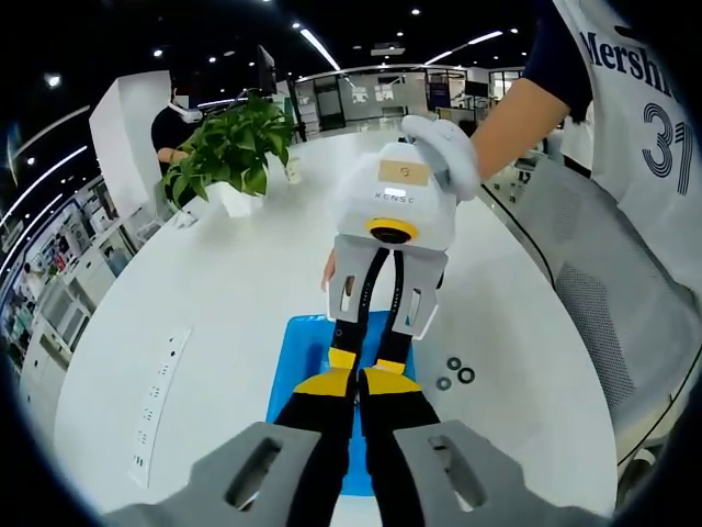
**Say whether the spot at pixel 206,317 sits closer to the lens than the spot at pixel 238,163 does.**
Yes

**The potted plant seen at 228,153 is how far from the camera, in cm? Just the number.**
43.6

**distance camera the spot at pixel 466,413
Report lengths in cm. Just the number.**
16.8

**Need depth of the spot at pixel 258,360 from the camera. Report lengths in cm. Just the number.**
24.9

**Estimate, in the real 3D scene, the distance from the potted plant seen at 228,153 to the spot at pixel 466,413. Report lengths in cm. Just the number.**
62.7

**Is it the spot at pixel 358,138 or the spot at pixel 513,295 that's closer to the camera?**
spot at pixel 513,295

**what is distance of the spot at pixel 224,434 to the camera
Report lengths in cm. Just the number.**
17.2

